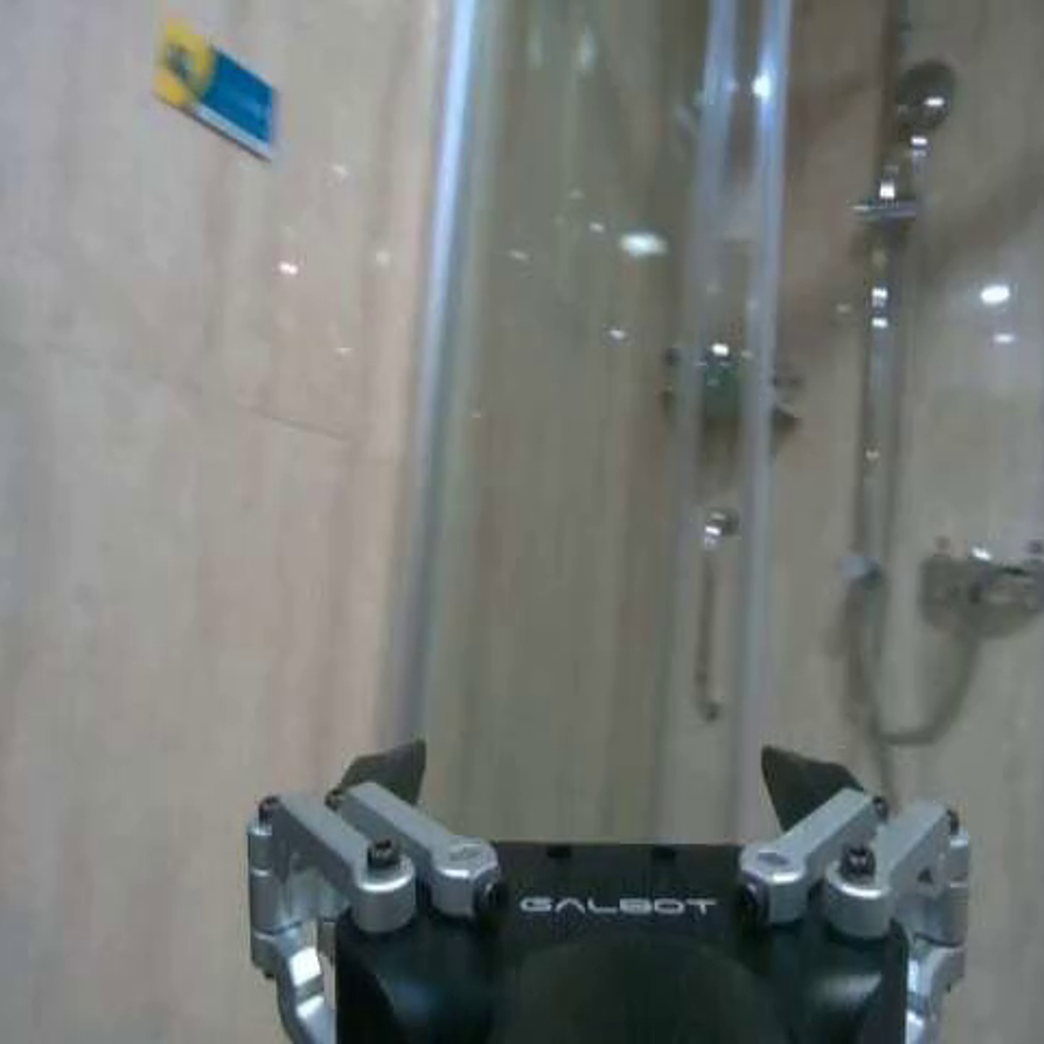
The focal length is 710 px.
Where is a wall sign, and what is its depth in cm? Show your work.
Pixel: (199, 77)
Edge pixels: (199, 117), (238, 63)
Size in the image = √((238 − 199)² + (117 − 63)²) = 67 px
True size ≈ 6.5 cm
Depth = focal length × true size / size in the image = 710 × 6.5 / 67 = 68.9 cm
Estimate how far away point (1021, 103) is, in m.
0.911
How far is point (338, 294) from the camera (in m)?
0.849
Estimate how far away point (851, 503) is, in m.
0.997
